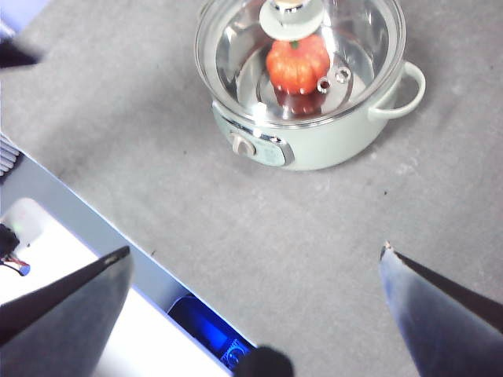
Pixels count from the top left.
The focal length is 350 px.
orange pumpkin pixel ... column 297, row 64
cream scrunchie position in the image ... not in this picture
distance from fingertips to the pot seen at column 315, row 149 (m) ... 0.302
